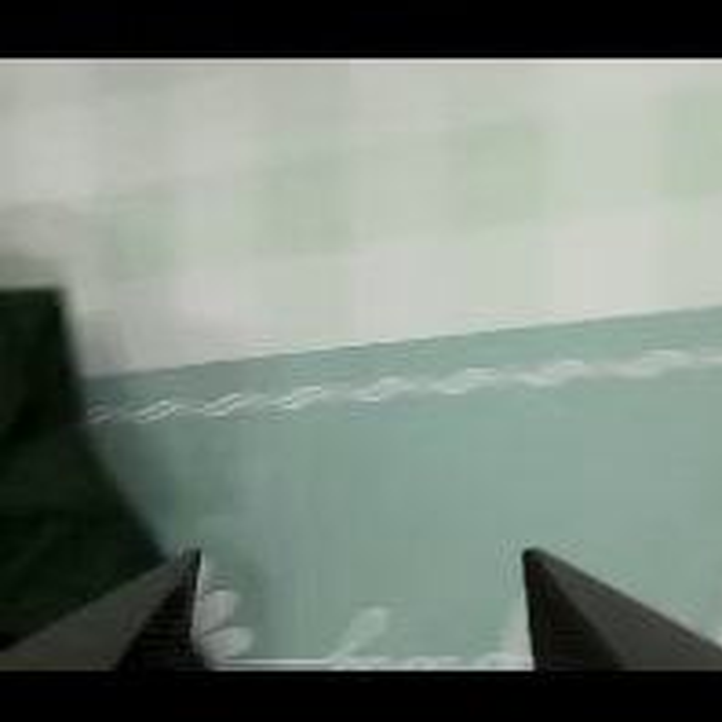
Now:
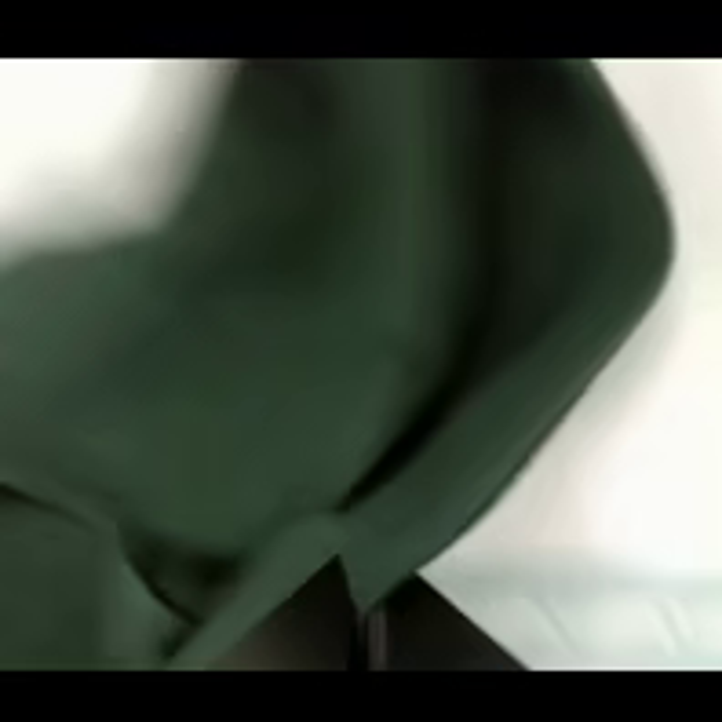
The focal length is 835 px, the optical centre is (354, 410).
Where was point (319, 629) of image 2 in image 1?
on the gripper
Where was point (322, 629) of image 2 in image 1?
on the gripper
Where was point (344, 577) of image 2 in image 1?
on the gripper
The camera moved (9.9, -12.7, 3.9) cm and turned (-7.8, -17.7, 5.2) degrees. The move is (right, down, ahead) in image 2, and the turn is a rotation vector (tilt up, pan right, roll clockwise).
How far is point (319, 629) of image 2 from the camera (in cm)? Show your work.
Same point in image 1: it moves with the camera, so can't triangulate
Estimated depth ≈ 14.8 cm
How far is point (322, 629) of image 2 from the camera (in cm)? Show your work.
Same point in image 1: it moves with the camera, so can't triangulate
Estimated depth ≈ 14.8 cm
